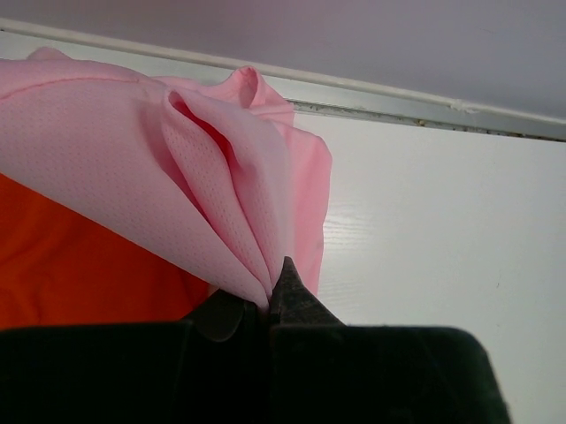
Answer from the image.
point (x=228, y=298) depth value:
91 mm
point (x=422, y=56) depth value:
306 mm
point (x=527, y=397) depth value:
461 mm
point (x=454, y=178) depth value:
400 mm
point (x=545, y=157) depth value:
483 mm
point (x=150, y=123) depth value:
135 mm
